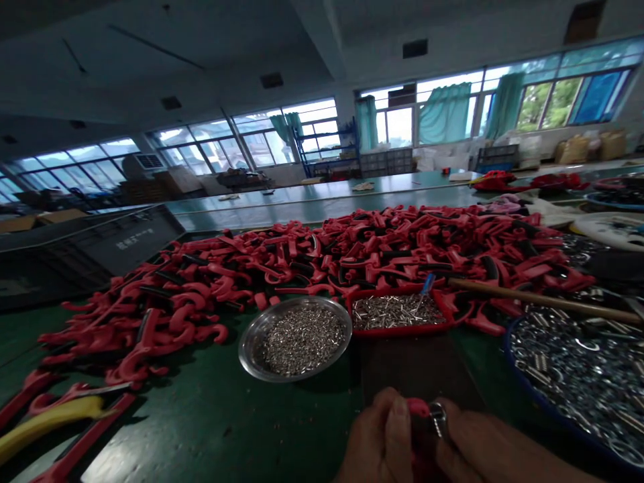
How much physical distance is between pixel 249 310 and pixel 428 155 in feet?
19.537

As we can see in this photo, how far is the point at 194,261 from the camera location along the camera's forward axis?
568mm

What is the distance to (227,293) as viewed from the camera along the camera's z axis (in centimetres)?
51.5

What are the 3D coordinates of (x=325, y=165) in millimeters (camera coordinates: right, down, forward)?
(128, -2708, 5690)

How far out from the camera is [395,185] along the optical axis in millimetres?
5759

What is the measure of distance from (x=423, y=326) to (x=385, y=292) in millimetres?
112

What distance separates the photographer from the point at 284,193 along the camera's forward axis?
6.638m

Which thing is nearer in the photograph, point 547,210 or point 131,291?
point 131,291

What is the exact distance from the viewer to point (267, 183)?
6.928m

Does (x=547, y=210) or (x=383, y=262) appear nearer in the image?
(x=383, y=262)

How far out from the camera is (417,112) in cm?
478.9

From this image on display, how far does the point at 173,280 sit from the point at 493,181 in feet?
5.025

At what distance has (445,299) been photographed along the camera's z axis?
0.369 metres

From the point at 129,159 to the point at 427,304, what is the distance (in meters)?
8.792

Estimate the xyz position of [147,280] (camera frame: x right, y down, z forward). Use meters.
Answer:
(-0.410, 0.123, 0.538)

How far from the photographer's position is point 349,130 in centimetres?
475.0

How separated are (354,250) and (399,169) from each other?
521.8 cm

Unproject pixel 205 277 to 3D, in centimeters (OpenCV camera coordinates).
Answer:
(-30.1, 12.6, 57.9)

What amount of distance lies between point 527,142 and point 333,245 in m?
6.204

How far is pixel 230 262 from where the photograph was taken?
61.2 centimetres
